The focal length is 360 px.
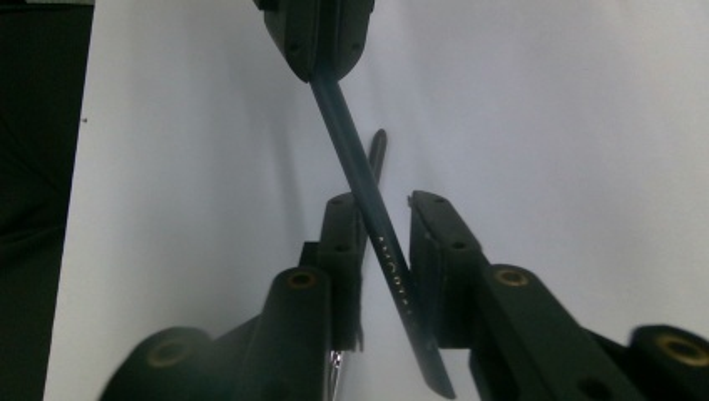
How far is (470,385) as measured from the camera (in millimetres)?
160

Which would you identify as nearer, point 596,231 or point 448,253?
point 448,253

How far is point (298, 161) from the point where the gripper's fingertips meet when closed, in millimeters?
81

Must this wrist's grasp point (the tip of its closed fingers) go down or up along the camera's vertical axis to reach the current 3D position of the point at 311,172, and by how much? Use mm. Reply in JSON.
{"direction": "up", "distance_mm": 20}

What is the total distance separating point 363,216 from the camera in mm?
92

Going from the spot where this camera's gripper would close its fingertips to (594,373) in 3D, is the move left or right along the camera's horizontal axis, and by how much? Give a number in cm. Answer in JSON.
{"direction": "right", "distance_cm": 2.4}

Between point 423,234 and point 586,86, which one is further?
point 586,86

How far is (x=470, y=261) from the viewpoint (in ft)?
0.245

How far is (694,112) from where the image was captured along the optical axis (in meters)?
0.207

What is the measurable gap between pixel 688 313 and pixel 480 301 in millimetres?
179

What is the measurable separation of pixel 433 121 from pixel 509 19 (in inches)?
3.31

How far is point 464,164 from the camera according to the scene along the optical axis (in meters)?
0.187

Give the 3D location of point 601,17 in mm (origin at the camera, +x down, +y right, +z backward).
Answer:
(-111, 150, -219)

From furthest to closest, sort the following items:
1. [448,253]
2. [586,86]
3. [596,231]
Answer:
[586,86], [596,231], [448,253]

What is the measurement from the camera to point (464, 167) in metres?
0.187

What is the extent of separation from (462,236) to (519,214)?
118 mm

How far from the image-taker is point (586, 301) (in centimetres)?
17.5

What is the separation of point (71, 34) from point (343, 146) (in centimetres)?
33.3

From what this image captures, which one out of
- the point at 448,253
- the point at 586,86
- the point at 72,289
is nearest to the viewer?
the point at 448,253

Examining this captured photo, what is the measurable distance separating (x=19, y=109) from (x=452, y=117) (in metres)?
0.315

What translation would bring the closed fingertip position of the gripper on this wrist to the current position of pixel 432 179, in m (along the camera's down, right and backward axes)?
(-0.017, 0.031, -0.072)

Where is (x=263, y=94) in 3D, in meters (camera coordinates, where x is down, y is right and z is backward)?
(-0.055, -0.047, -0.188)

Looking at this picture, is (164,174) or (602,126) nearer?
(164,174)

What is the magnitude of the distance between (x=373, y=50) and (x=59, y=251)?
251 mm

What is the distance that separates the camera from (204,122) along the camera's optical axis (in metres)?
0.181

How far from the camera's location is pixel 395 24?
0.205 m

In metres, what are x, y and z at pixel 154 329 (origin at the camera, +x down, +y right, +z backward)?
(0.056, -0.086, -0.156)
